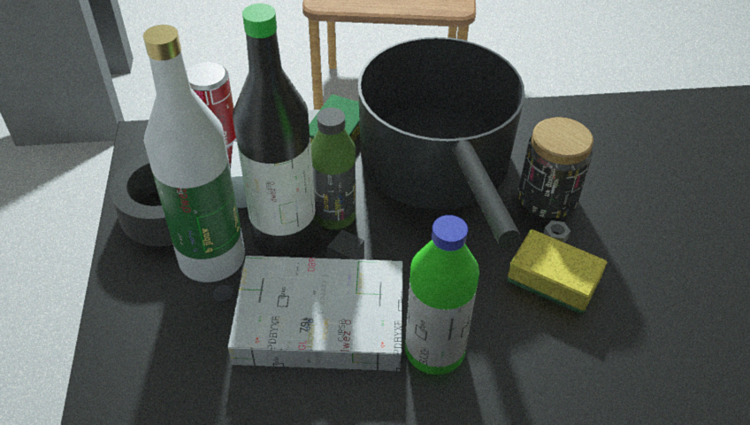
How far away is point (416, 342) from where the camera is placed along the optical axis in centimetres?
75.0

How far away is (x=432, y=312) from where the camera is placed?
0.699 meters

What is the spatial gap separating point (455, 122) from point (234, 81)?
153.7 cm

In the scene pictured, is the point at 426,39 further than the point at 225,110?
Yes

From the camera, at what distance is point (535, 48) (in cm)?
257.9

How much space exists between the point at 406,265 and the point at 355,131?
22.1 centimetres

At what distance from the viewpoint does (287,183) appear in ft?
2.599

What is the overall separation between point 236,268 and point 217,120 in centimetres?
19.5

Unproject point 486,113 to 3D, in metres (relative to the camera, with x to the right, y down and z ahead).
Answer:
(0.151, -0.133, 1.024)

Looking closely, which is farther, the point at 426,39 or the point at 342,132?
the point at 426,39

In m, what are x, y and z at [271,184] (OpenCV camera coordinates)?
(-0.108, -0.029, 0.789)

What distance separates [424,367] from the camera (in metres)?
0.770

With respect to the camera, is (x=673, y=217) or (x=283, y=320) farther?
(x=673, y=217)

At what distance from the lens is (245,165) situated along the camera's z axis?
0.785 m

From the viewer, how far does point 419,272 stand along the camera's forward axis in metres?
0.685

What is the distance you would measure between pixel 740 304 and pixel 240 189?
58.4 centimetres

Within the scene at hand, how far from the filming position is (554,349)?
798 mm
